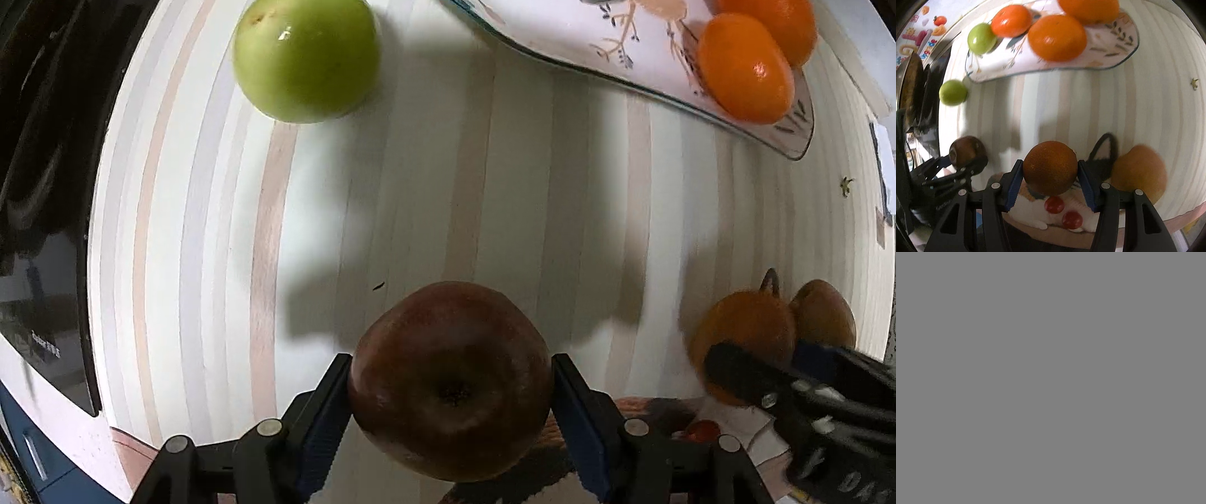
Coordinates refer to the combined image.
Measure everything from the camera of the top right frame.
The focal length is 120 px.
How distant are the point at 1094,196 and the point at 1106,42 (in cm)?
15.7

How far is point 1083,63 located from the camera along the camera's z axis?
0.114m

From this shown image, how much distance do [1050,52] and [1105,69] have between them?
0.222 ft

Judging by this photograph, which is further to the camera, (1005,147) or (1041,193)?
(1005,147)

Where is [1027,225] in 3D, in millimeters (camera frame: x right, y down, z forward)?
(-40, 167, 162)

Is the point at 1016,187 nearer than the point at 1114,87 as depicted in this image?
Yes

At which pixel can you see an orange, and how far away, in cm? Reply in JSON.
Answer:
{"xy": [1050, 168], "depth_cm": 8.9}

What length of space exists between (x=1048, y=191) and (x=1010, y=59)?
0.168 meters

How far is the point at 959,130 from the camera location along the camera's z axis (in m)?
0.197

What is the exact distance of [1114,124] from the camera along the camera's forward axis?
11.6 centimetres

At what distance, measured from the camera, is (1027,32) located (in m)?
0.126

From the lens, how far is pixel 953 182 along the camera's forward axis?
0.099 metres

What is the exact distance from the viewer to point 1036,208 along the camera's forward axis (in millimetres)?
153

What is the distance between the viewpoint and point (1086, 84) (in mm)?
122

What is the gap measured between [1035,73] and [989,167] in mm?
160

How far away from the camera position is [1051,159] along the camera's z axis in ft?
0.302

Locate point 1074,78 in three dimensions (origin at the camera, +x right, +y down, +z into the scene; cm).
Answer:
(2.7, -6.0, 12.5)

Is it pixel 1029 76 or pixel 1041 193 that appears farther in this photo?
pixel 1029 76
